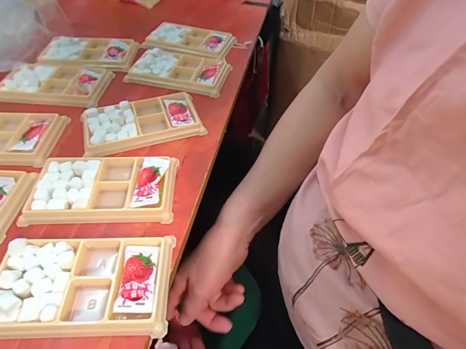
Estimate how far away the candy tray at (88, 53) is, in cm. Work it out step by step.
Edges: (42, 49), (135, 57)
True size ≈ 13.9 cm
Size in the image = √((135 - 42)² + (57 - 49)²) = 93 px
Focal length ≈ 300 px
Distance from the camera = focal length · true size / size in the image = 300 · 13.9 / 93 = 44.8 cm
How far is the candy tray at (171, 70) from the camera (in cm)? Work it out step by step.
Edges: (133, 64), (225, 80)
True size ≈ 13.5 cm
Size in the image = √((225 - 133)² + (80 - 64)²) = 93 px
Distance from the camera = focal length · true size / size in the image = 300 · 13.5 / 93 = 43.5 cm
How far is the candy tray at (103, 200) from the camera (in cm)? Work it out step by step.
Edges: (31, 192), (173, 190)
True size ≈ 14.0 cm
Size in the image = √((173 - 31)² + (192 - 190)²) = 142 px
Distance from the camera = focal length · true size / size in the image = 300 · 14.0 / 142 = 29.6 cm
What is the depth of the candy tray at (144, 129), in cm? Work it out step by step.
Edges: (83, 135), (197, 112)
True size ≈ 13.9 cm
Size in the image = √((197 - 83)² + (135 - 112)²) = 116 px
Distance from the camera = focal length · true size / size in the image = 300 · 13.9 / 116 = 35.9 cm
